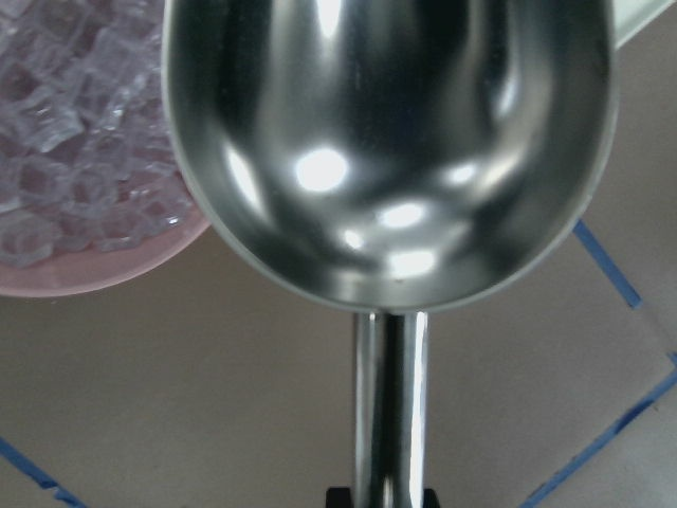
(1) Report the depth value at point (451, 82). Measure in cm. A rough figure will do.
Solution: Approx. 12 centimeters
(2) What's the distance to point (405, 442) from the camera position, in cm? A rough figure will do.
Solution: Approx. 12 centimeters
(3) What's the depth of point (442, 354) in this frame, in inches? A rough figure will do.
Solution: Approx. 14 inches
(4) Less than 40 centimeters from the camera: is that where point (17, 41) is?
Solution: Yes
